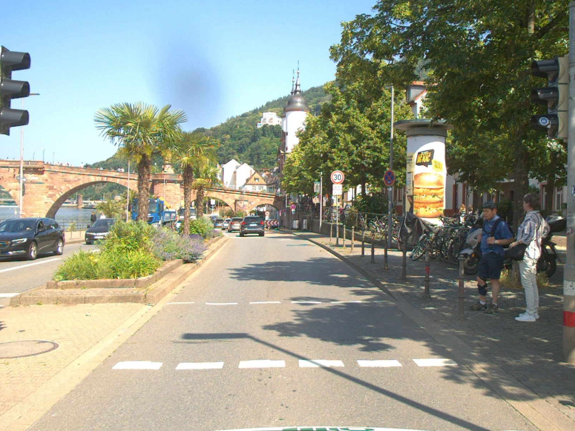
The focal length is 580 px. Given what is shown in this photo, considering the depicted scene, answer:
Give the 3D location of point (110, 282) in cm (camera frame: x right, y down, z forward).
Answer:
(-323, 117, 1068)

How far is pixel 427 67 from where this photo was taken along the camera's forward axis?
33.8ft

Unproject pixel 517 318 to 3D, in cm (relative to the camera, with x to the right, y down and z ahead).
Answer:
(327, 139, 819)

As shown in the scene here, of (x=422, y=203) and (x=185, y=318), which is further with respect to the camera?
(x=422, y=203)

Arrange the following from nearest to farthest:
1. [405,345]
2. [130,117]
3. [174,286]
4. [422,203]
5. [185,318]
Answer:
1. [405,345]
2. [185,318]
3. [174,286]
4. [130,117]
5. [422,203]

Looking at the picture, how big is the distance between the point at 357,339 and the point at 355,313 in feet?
5.95

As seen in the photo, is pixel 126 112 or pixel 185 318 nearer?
pixel 185 318

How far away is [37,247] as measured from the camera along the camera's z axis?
69.4 feet

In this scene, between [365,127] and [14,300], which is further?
[365,127]

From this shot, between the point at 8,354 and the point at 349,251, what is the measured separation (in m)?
15.4

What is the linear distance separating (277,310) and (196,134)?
49.6ft

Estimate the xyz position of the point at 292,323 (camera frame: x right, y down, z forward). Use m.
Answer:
(0.07, 1.42, 7.99)

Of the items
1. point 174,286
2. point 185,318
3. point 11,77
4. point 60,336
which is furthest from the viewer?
point 174,286

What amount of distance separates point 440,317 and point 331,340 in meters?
2.28

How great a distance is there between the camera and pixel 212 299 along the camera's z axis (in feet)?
33.7

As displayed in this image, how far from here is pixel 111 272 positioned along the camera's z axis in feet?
36.3

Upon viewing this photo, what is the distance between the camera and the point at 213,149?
2376 centimetres

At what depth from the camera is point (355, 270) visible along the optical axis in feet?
49.9

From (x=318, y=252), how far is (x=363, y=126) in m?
12.4

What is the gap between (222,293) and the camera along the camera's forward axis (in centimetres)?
1132

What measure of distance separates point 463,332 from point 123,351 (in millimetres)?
4205

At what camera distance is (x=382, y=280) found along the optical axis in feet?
39.8

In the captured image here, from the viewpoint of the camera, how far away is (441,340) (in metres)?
6.96
